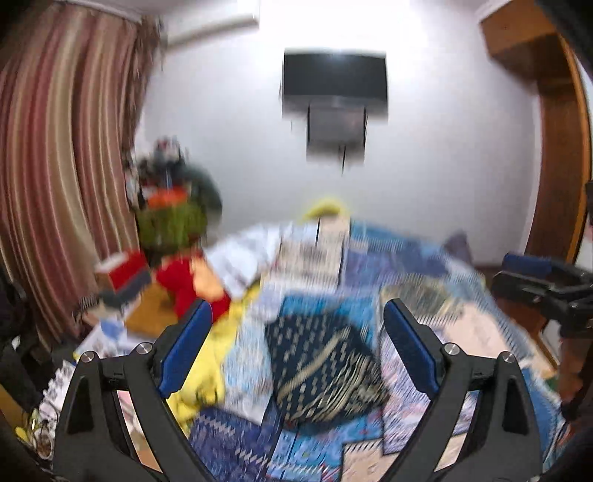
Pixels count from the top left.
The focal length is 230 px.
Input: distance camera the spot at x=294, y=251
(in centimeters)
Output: 85.7 centimeters
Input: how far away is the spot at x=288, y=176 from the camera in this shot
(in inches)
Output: 66.6 inches
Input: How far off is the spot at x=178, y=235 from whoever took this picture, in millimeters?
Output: 1463 millimeters
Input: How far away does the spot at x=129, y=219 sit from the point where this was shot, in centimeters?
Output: 140.8 centimeters
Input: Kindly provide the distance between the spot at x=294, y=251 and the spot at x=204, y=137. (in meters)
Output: 1.407 meters
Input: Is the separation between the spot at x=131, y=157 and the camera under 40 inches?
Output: No
